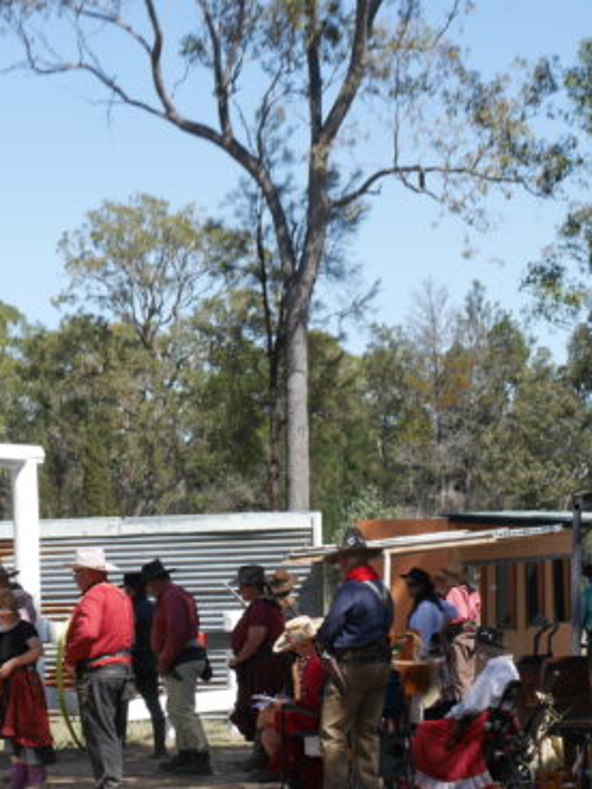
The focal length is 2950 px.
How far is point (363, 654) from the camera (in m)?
19.742
